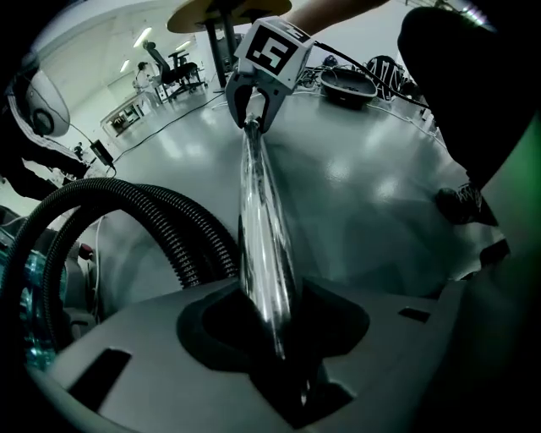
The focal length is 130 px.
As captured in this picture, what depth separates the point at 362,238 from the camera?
0.17 m

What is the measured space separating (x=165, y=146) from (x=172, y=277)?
0.52 meters

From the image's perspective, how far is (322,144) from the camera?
293mm

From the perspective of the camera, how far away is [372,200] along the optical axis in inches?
8.00

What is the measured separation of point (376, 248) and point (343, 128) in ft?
1.24

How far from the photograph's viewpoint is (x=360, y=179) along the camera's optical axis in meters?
0.23

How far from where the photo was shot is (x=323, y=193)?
8.63 inches

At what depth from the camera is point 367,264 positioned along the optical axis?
157 millimetres

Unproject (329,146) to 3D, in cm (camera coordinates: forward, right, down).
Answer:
(28.7, 14.7, -17.1)

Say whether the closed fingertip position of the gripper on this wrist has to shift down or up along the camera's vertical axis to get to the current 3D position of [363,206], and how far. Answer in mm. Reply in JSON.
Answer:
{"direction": "up", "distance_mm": 67}

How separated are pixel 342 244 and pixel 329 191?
9.8 cm

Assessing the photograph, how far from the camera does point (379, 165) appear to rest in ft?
0.81

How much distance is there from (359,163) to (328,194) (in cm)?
13.7

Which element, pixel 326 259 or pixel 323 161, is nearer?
pixel 326 259

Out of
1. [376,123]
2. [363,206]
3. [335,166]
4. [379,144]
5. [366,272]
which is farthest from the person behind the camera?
[376,123]

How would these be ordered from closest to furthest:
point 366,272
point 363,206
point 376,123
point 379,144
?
point 366,272
point 363,206
point 379,144
point 376,123

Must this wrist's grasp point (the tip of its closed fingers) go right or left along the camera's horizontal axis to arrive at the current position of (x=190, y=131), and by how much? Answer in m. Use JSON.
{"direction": "left", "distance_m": 0.339}

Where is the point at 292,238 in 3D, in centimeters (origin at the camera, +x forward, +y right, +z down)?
(18.8, 3.2, 3.7)

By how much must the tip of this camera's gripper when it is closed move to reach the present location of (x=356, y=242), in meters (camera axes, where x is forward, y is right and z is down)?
(0.064, 0.122, -0.010)

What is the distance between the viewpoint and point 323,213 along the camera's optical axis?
200 millimetres

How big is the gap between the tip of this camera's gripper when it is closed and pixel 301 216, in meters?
0.11

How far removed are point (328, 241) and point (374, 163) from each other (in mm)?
244

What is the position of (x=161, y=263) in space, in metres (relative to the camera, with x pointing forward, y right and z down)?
(0.176, -0.194, 0.087)

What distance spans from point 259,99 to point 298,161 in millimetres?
577

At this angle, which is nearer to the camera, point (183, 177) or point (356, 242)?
point (356, 242)

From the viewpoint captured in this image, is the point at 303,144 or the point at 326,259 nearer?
the point at 326,259

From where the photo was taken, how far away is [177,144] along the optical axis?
0.38 m
